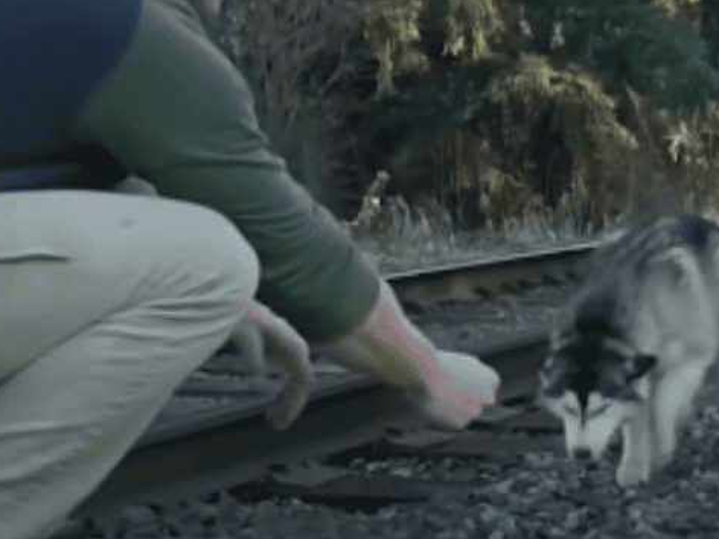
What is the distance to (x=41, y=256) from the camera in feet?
7.71

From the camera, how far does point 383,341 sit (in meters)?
2.69

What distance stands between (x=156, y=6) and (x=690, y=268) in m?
2.73

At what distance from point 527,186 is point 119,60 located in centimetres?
1415

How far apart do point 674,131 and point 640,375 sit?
42.9ft

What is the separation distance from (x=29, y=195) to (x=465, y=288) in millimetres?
6312

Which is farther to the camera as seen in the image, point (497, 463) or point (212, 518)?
point (497, 463)

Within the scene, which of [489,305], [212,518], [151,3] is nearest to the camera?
[151,3]

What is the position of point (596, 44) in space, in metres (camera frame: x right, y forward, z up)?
(2.50, 15.69, 2.37)

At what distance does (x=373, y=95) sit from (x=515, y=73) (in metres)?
1.53

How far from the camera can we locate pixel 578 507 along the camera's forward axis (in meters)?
3.94

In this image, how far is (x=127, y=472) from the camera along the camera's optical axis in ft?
12.7

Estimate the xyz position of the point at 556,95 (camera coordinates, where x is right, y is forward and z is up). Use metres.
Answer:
(2.10, 15.81, 1.85)

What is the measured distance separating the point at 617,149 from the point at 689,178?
202 centimetres

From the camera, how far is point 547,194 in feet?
54.5

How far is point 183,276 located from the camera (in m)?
2.45

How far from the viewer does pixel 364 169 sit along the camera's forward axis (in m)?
16.5

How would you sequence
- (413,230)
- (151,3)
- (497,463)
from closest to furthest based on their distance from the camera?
(151,3) → (497,463) → (413,230)

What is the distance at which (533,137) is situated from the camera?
16476 millimetres

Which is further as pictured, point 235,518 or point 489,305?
point 489,305

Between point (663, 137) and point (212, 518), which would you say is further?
point (663, 137)

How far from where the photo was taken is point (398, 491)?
4166mm

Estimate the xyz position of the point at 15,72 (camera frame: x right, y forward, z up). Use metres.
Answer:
(-0.55, 2.35, 0.31)
